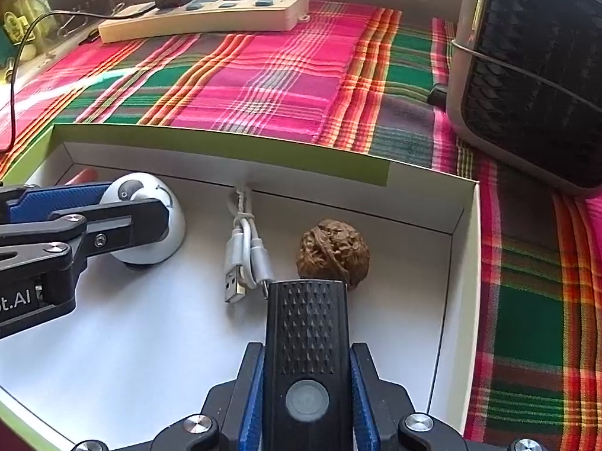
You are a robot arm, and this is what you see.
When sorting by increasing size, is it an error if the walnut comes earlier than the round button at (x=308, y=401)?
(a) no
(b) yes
(b)
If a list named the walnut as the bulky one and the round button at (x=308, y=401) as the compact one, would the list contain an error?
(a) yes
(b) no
(b)
